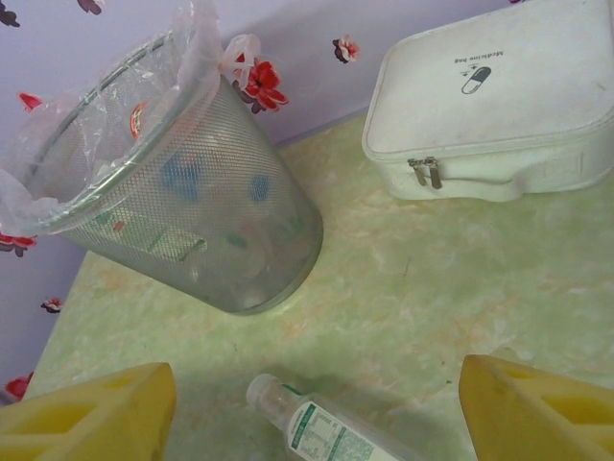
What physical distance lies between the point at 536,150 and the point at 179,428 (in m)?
0.52

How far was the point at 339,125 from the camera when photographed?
0.64m

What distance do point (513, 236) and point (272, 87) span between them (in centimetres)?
44.7

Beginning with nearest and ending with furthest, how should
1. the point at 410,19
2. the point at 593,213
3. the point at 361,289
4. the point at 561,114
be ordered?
1. the point at 561,114
2. the point at 593,213
3. the point at 361,289
4. the point at 410,19

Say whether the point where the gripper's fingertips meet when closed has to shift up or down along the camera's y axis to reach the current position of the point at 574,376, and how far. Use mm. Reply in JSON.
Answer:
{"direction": "down", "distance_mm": 84}

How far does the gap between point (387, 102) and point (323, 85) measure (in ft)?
0.65

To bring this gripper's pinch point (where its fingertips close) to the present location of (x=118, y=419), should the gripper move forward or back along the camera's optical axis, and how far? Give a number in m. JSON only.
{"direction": "back", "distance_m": 0.024}

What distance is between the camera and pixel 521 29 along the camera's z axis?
16.44 inches

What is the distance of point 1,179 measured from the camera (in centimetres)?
36.7

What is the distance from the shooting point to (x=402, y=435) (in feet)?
1.14

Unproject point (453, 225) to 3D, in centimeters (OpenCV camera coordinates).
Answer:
(16.8, -0.7, 43.7)

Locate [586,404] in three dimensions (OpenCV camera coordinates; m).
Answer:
(0.052, 0.033, 0.070)

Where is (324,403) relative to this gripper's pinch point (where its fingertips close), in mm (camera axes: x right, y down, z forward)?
(12, 122, 249)

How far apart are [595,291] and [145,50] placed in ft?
1.78

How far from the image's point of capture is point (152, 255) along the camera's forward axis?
37.7 centimetres

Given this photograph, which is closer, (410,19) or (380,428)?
(380,428)

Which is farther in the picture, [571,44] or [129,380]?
[571,44]

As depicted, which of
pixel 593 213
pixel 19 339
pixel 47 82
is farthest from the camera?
pixel 19 339

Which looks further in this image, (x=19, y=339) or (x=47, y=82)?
(x=19, y=339)

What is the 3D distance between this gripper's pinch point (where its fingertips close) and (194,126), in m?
0.28

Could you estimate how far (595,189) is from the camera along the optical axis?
37.8cm

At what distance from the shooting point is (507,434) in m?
0.07

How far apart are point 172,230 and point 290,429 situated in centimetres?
21.8

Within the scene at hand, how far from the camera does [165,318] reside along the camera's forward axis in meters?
0.60

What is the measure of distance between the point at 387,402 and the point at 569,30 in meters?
0.42

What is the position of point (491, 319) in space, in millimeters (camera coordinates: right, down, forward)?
(178, 86, 363)

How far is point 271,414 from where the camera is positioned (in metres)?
0.37
